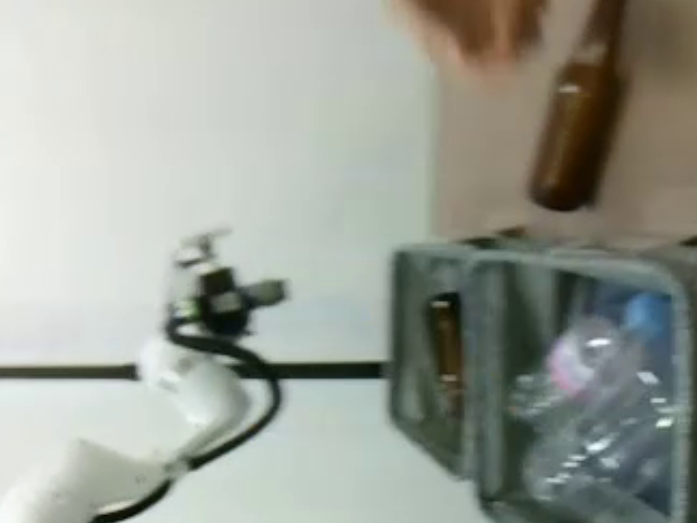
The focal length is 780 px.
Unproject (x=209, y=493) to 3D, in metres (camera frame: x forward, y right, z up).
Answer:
(1.468, -0.277, -0.448)

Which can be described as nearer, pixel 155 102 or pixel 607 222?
pixel 607 222

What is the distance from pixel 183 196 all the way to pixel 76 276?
0.236 meters

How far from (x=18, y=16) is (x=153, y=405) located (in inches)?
30.11

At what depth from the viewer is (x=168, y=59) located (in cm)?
138.0

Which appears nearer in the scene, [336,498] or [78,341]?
[78,341]

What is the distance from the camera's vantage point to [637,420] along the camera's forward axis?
0.520 m

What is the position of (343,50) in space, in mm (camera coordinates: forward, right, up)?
(1443, -14, 398)

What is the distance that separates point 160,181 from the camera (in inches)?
53.74

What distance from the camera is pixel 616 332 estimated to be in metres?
0.509

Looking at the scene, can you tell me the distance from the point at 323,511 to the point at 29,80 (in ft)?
3.319

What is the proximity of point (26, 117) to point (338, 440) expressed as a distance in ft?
2.728

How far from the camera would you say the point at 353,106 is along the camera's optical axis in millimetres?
1437

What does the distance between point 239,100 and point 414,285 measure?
62.3cm

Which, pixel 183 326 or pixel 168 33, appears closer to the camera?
pixel 183 326

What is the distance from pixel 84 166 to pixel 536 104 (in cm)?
88.4

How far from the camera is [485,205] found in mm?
879

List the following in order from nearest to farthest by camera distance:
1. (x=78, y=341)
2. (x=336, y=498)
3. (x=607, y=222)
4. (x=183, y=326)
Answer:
1. (x=607, y=222)
2. (x=183, y=326)
3. (x=78, y=341)
4. (x=336, y=498)

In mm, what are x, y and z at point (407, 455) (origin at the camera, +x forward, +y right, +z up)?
(1489, 113, -376)

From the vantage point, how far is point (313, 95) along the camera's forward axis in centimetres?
142.6

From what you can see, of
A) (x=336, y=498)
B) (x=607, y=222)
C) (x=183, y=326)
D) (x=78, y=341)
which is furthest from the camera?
(x=336, y=498)

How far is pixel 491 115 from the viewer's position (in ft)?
2.815

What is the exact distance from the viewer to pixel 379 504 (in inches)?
60.61
